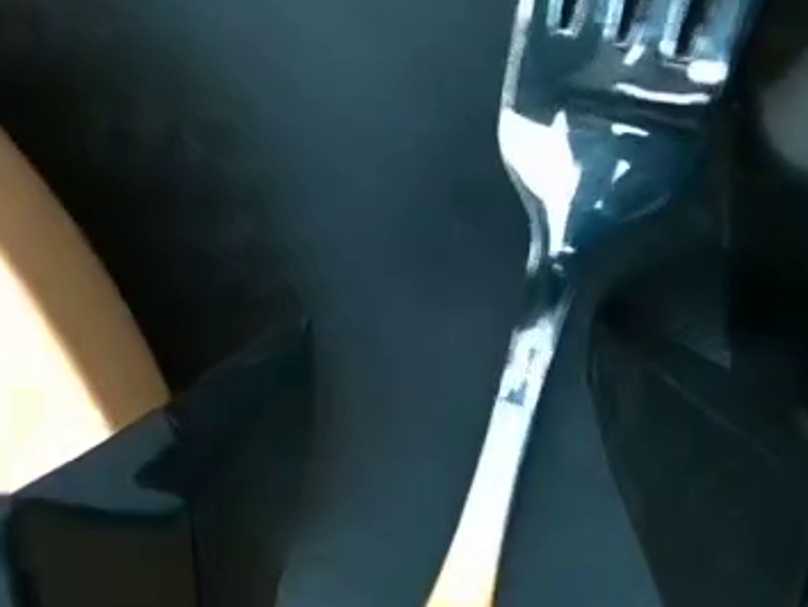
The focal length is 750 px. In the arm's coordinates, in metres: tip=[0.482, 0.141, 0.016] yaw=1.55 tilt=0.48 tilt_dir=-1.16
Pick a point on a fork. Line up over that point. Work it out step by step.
Fork: pixel (615, 147)
Where the gripper would land: (479, 294)
Offset right in the image ≈ 0.017 m
Offset up in the image ≈ 0.031 m
Image right, in the arm's axes = (cos(yaw), sin(yaw)) = (cos(1.55), sin(1.55)) = (0.021, 1.000)
Image up, in the arm's axes = (-sin(yaw), cos(yaw)) = (-1.000, 0.021)
Move = offset right × image right + offset up × image up = 0.017 × (0.021, 1.000) + 0.031 × (-1.000, 0.021) = (-0.031, 0.018) m
Target = tip + move = (0.482, 0.141) + (-0.031, 0.018) = (0.451, 0.159) m
Length of the move = √((-0.031)² + 0.018²) = 0.036 m
Lined up to begin with (within 0.02 m)? 0.036 ≥ 0.02, so no
